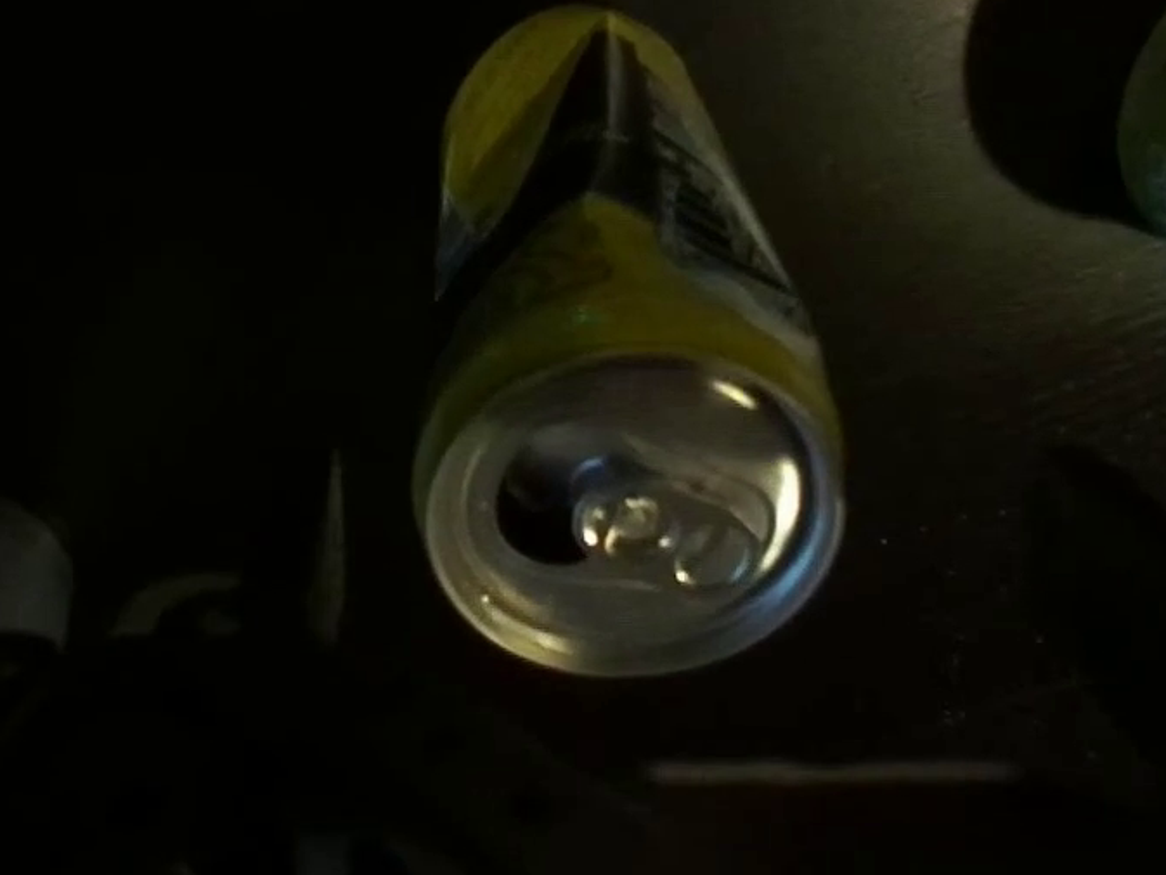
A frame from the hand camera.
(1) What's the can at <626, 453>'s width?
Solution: It measures about 5.2 cm.
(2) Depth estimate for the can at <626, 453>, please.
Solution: The depth is 16.1 cm.
